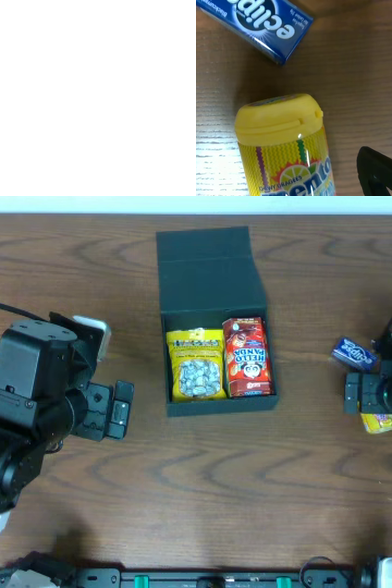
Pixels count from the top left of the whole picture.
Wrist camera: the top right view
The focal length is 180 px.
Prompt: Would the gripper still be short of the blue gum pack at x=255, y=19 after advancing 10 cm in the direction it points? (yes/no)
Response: No

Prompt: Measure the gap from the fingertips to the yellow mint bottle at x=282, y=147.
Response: 1.1 cm

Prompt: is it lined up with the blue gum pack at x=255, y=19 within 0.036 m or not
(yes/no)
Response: No

